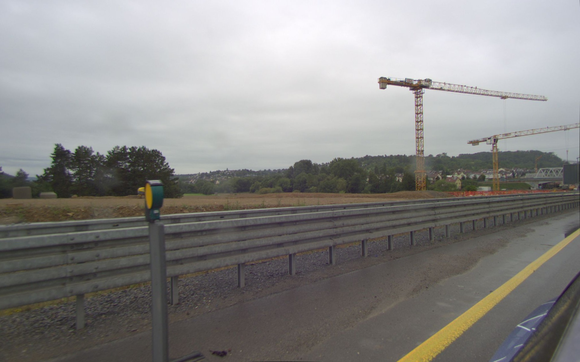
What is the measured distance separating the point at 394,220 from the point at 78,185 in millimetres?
81818

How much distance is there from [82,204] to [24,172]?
82933 mm

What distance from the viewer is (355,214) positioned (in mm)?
6025

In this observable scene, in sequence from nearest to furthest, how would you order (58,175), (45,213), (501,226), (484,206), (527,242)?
(527,242)
(45,213)
(484,206)
(501,226)
(58,175)

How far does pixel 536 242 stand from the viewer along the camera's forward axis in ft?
24.6

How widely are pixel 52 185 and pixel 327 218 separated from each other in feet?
280

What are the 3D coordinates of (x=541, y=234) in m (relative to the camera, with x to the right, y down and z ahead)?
(7.53, 1.61, 8.83)

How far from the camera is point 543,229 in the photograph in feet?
31.6

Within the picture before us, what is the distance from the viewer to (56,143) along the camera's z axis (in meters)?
70.8

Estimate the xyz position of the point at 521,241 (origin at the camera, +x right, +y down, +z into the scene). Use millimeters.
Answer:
(6076, 1590, 7730)

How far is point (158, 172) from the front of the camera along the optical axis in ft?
246

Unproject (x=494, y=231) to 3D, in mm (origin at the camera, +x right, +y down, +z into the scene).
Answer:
(6584, 1645, 9449)

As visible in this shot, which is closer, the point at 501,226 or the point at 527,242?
the point at 527,242

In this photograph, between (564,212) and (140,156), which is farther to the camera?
(140,156)

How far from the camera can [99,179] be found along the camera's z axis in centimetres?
7089

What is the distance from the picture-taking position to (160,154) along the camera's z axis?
7800cm

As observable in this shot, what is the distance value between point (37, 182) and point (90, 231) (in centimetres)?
8306

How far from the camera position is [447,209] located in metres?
8.37

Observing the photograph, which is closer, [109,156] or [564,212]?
[564,212]

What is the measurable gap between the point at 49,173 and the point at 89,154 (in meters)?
11.5

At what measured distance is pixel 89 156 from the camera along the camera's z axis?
73298 millimetres

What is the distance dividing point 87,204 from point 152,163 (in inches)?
2656

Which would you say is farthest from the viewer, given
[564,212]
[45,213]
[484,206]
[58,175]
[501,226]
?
[58,175]
